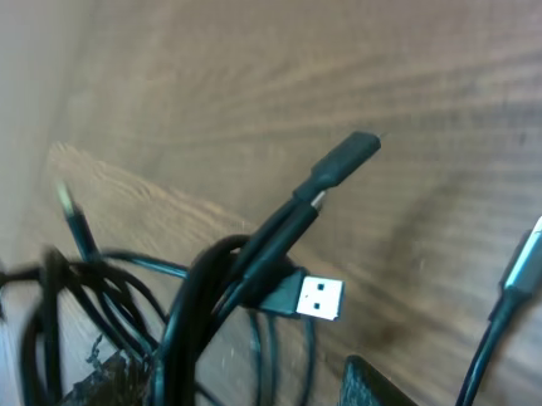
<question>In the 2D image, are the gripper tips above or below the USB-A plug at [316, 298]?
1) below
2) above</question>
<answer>1) below</answer>
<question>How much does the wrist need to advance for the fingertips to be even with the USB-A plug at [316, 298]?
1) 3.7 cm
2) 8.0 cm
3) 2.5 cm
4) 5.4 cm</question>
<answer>1) 3.7 cm</answer>
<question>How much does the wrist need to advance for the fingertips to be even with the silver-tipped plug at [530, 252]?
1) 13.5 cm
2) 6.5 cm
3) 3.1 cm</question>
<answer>2) 6.5 cm</answer>
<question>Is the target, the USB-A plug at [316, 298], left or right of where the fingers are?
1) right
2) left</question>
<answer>1) right</answer>
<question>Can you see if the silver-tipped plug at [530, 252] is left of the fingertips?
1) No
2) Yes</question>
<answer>1) No</answer>
